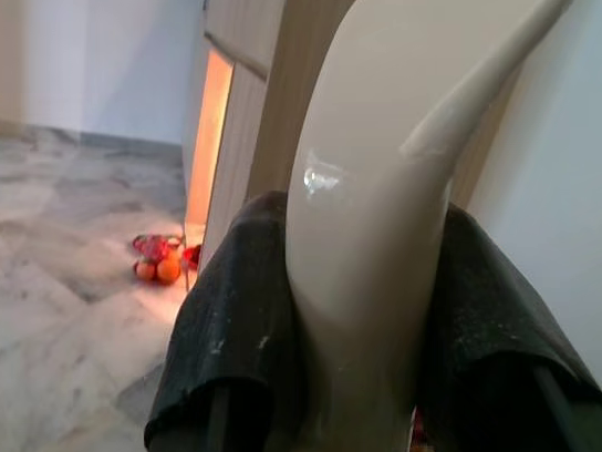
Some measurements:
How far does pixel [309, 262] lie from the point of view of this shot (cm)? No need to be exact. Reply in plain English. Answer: Seen from the camera, pixel [309, 262] lies at a depth of 6 centimetres.
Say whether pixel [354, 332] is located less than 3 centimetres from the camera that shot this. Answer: nope
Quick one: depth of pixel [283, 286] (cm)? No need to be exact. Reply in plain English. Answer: Measured from the camera, pixel [283, 286] is 6 centimetres away.
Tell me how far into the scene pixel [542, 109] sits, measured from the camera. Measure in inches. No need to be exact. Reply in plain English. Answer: The z-distance from the camera to pixel [542, 109] is 32 inches.
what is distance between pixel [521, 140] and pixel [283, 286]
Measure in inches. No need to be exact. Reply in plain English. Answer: The distance separating pixel [521, 140] and pixel [283, 286] is roughly 35 inches.
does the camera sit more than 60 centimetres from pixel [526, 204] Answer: yep
